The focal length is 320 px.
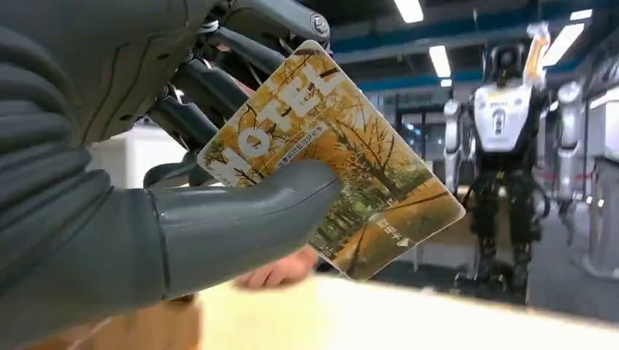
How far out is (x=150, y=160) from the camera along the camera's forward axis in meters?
0.487
